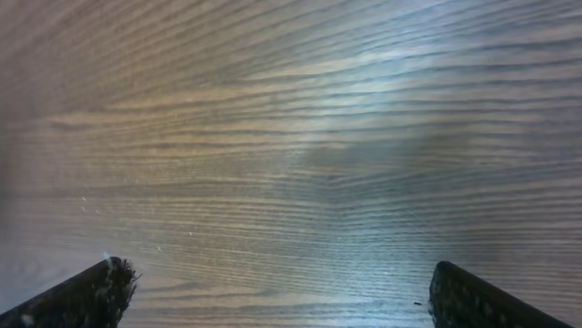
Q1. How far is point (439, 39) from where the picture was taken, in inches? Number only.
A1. 6.6

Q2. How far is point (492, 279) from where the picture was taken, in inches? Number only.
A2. 7.2

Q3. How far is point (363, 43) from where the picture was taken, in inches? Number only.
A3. 7.1

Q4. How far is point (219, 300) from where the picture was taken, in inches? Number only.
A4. 10.4

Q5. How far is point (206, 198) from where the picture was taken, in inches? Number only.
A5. 9.6

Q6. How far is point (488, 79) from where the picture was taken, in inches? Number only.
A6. 6.4

